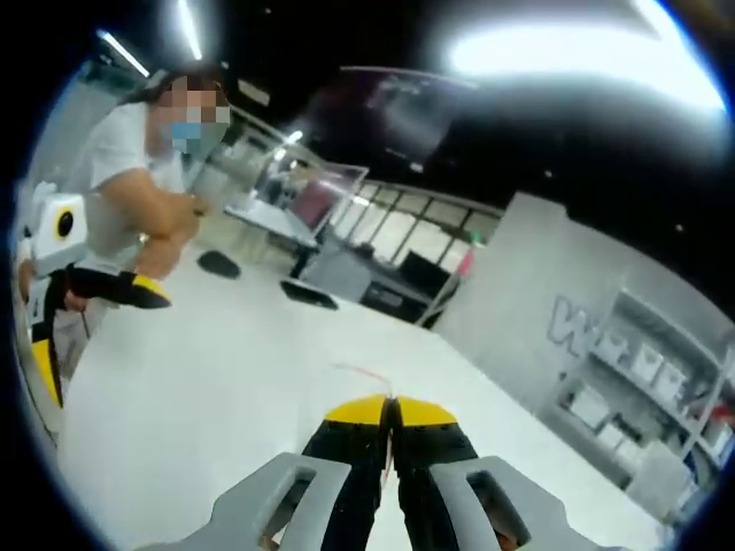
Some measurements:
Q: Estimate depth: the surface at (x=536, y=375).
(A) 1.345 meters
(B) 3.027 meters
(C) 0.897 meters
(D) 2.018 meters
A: D
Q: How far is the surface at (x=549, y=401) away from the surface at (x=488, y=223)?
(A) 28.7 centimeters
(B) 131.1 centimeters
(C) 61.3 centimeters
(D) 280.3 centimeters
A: D
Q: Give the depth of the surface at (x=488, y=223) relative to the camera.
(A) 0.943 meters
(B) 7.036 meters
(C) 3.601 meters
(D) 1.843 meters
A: C
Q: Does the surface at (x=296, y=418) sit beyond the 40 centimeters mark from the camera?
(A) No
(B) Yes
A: A
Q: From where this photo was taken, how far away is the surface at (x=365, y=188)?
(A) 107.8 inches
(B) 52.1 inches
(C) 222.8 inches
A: C
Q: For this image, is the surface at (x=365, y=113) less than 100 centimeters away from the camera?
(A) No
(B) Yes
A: B
